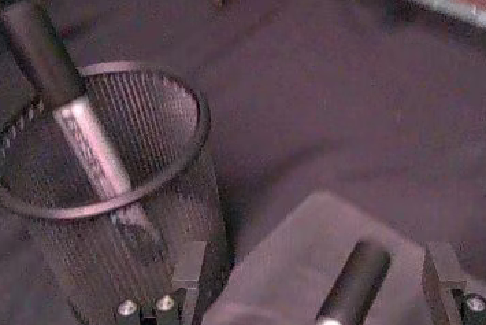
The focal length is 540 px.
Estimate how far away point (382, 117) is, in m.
0.351
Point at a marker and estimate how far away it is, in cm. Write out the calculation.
Pixel: (345, 291)
Opposite edges: (326, 298), (365, 317)
Span in pixels = sqrt((365 - 326)**2 + (317 - 298)**2) = 43 px
Actual span ~ 1.9 cm
Distance from the camera = focal length * actual span / span in pixels = 540 * 1.9 / 43 = 23.9 cm
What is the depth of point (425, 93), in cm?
36.8
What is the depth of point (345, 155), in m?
0.326
